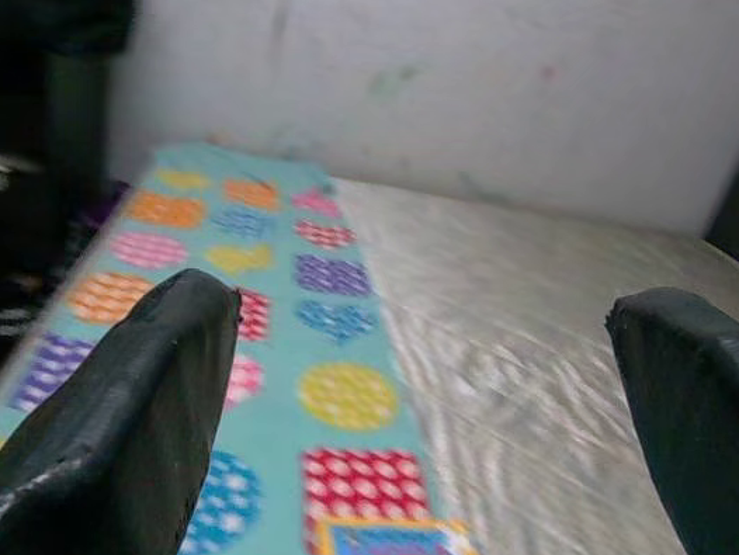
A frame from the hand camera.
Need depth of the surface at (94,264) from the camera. 34.8 in
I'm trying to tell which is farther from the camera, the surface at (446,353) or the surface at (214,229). the surface at (214,229)
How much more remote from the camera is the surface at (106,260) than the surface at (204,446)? 32.2 in
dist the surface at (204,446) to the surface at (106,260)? 35.6 in
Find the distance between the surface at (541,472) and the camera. 27.4 in
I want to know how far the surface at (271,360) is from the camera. 30.6 in
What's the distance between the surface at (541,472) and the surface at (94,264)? 27.8 in
